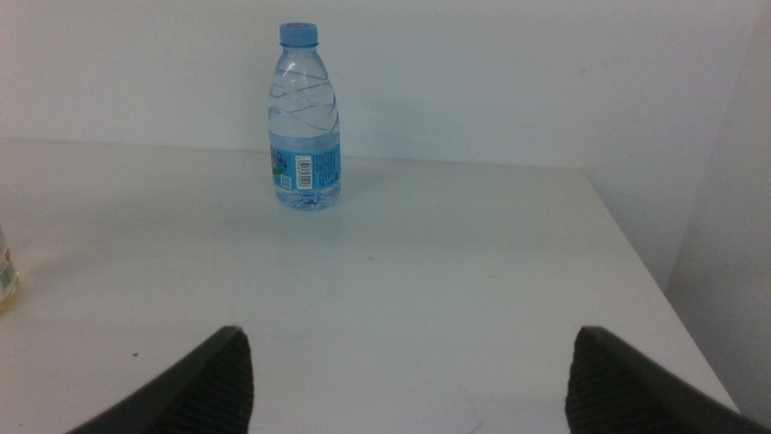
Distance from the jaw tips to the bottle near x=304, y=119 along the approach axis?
383 millimetres.
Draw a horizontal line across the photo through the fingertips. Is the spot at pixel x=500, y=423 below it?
Yes.
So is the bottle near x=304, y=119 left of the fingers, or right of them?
Left.
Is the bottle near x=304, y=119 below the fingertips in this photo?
No.
